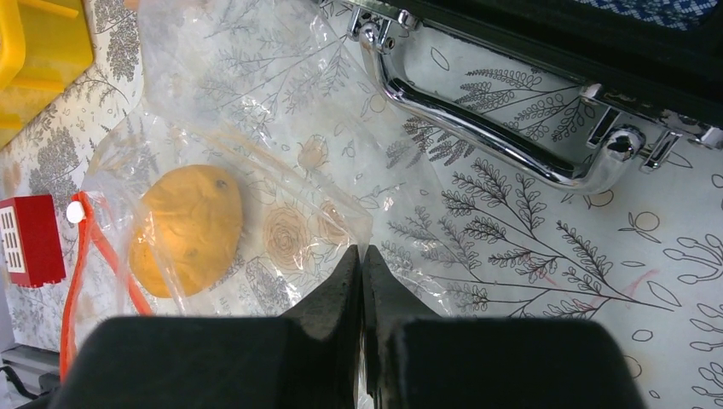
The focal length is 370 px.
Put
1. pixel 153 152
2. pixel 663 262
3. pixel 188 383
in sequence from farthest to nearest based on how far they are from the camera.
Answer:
pixel 153 152
pixel 663 262
pixel 188 383

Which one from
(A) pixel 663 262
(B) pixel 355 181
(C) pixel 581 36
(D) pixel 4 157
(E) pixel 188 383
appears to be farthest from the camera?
(D) pixel 4 157

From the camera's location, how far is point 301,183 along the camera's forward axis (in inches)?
8.25

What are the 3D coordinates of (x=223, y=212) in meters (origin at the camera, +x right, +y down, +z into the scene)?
(-0.084, 0.002, 0.220)

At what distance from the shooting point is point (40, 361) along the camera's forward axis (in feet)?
1.589

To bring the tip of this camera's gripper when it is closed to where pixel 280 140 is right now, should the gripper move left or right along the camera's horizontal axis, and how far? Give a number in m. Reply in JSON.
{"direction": "left", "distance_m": 0.048}

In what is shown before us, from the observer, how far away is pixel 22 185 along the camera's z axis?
461 mm

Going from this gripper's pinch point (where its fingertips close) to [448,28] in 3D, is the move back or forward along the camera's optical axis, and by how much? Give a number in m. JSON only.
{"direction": "back", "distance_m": 0.024}

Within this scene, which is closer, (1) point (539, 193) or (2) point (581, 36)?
(2) point (581, 36)

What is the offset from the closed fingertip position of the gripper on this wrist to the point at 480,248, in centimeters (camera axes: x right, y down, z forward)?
(5.1, -0.1, 1.0)

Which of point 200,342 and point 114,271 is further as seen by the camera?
point 114,271

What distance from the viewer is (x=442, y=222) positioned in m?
0.167

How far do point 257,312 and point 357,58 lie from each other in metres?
0.169

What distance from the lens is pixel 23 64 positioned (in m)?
0.275

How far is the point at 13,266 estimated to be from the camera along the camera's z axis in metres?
0.408

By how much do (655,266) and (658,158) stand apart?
1.97 inches

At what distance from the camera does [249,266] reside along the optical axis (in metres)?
0.240

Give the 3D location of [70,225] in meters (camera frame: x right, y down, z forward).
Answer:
(-0.319, 0.018, 0.394)

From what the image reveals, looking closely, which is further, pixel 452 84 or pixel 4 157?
pixel 4 157

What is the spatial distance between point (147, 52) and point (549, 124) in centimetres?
28.7

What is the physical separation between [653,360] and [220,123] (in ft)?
0.829

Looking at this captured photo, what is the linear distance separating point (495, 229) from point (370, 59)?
8.8cm

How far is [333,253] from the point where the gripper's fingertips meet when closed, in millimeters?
56

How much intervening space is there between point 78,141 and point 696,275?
468 millimetres

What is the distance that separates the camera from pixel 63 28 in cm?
29.9

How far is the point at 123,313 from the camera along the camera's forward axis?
1.145 ft

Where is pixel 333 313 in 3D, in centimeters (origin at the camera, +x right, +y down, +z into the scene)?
(-0.7, 2.3, 8.1)
